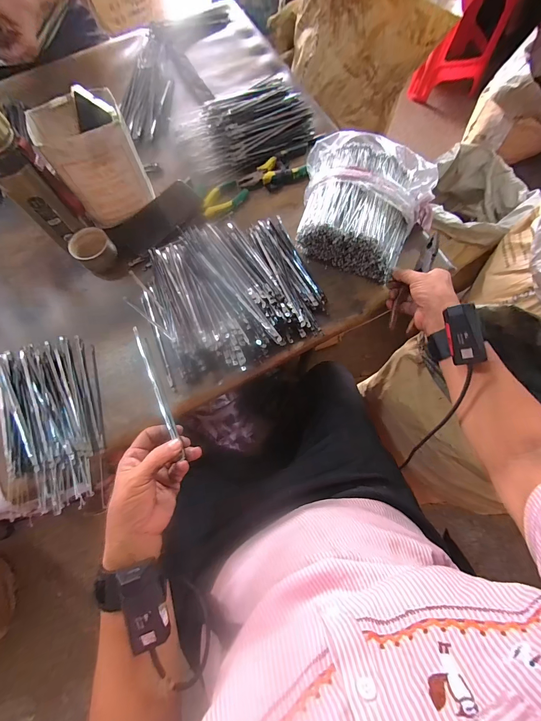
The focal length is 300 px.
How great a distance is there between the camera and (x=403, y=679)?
7.26 inches

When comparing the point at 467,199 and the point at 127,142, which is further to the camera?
the point at 467,199

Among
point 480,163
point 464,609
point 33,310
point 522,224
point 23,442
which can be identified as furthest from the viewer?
point 480,163

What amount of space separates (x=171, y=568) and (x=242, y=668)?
22.8cm

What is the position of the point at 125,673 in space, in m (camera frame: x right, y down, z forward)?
(-0.133, 0.287, 0.280)

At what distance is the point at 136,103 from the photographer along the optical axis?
0.634m

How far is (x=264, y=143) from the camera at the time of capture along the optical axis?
1.926 ft

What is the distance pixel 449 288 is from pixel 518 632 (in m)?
0.360

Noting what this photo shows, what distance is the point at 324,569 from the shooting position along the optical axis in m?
0.304

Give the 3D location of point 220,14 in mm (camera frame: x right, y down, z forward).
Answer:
(-120, -840, 739)

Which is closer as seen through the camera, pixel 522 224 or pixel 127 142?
pixel 127 142

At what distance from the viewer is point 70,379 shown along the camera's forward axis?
1.534 ft

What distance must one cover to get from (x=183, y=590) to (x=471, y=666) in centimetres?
36.0

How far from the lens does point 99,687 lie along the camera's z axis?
0.279 metres

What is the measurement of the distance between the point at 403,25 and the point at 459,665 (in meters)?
1.171

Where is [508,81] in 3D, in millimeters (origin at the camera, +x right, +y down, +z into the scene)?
(928, -1091, 1190)

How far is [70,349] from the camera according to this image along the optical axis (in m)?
0.485

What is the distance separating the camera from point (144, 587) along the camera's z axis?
267mm

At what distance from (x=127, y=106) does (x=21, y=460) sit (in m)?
0.701

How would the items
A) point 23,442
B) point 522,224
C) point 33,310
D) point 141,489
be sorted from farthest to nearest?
point 522,224 → point 33,310 → point 23,442 → point 141,489

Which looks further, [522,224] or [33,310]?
[522,224]

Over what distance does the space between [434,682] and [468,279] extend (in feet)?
3.261

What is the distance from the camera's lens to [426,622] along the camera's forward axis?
0.684 feet
